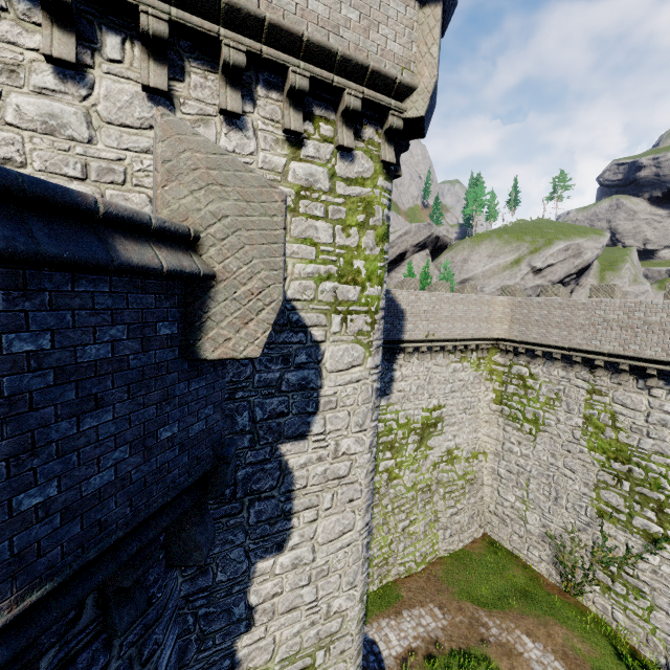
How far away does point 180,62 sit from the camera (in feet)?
15.5

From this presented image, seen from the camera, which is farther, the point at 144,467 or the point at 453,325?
the point at 453,325

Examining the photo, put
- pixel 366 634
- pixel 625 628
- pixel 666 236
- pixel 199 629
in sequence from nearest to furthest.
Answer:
pixel 199 629
pixel 366 634
pixel 625 628
pixel 666 236

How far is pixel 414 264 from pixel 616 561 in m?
51.2

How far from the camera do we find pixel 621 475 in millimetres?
16156

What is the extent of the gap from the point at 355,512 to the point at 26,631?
5918mm

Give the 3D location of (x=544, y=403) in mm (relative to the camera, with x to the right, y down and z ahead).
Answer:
(12042, 3934, 19219)

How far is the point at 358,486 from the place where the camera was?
720 centimetres

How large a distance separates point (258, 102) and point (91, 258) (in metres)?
4.52

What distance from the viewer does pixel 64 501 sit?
225cm

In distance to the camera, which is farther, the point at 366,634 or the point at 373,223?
the point at 366,634

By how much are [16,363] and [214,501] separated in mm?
4629

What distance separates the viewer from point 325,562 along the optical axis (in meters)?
7.00

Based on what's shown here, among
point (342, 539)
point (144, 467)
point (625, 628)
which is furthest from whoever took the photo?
point (625, 628)

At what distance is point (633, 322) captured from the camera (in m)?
15.3

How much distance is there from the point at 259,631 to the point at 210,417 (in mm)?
5471

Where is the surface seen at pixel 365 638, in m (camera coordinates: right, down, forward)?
(1.38, 13.52, 14.95)

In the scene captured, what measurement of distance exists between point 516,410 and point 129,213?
903 inches

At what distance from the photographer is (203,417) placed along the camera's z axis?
11.9 ft

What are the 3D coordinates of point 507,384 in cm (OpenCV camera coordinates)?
(1091, 315, 2122)

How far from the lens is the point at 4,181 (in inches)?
68.1

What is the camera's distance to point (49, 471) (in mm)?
2148

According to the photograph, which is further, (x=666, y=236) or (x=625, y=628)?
(x=666, y=236)
